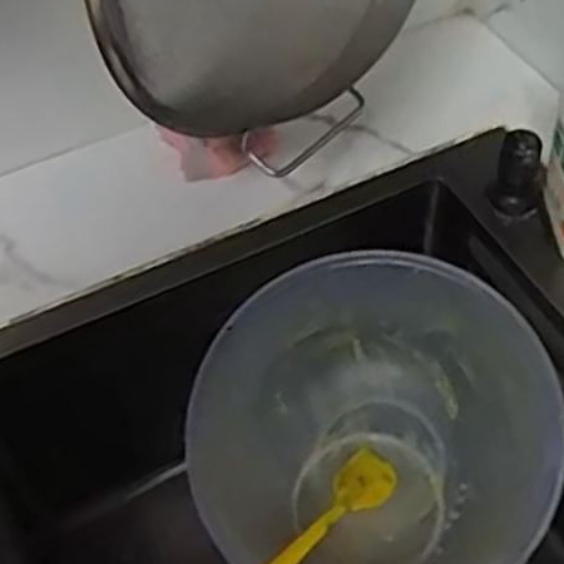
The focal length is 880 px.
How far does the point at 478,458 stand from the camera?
2.186 ft

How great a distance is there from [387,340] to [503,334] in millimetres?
97

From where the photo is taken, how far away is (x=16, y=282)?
2.016ft

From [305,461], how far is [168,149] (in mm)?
259

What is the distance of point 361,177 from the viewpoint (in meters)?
0.67

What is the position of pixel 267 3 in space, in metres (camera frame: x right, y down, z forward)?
(-0.008, -0.147, 0.454)

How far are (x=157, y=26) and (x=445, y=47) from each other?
1.211 ft

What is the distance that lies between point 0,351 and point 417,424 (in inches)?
12.15

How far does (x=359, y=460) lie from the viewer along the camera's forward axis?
0.68 meters

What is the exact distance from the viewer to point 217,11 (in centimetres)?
44.6

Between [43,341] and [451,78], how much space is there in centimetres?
39.7

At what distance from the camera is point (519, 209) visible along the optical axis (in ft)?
2.05

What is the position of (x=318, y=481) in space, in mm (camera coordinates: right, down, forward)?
(29, 148, 684)

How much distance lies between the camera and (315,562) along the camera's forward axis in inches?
24.46

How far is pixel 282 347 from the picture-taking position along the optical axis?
2.261ft

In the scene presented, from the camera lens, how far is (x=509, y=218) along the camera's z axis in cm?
62.8

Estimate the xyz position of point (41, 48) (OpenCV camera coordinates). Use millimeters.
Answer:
(-169, -166, 624)
